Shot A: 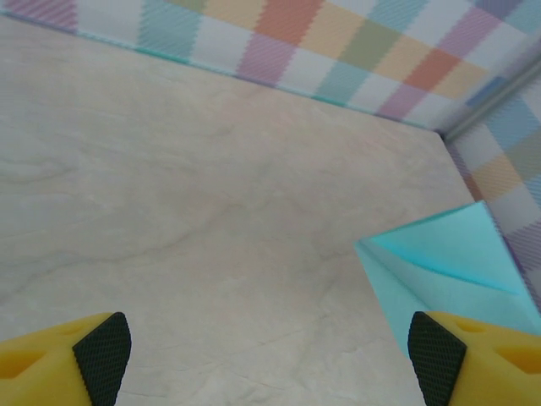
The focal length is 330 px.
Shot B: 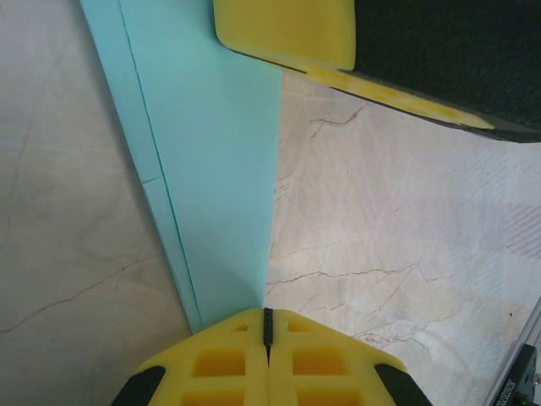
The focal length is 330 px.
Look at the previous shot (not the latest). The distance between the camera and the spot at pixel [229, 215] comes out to 44.1 cm.
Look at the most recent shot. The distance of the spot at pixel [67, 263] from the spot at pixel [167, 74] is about 4.3 cm.
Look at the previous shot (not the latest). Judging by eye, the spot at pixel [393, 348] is 44.3 cm from the camera.
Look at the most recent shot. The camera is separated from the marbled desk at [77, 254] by 6.3 cm.
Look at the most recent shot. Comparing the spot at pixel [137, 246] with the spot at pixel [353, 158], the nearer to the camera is the spot at pixel [137, 246].
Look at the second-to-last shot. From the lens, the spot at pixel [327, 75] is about 65.6 cm away.
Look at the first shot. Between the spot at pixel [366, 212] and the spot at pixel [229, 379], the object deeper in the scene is the spot at pixel [366, 212].
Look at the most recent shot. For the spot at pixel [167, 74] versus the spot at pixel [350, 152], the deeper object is the spot at pixel [350, 152].
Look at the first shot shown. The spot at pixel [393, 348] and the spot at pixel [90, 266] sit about 38.9 cm from each other.
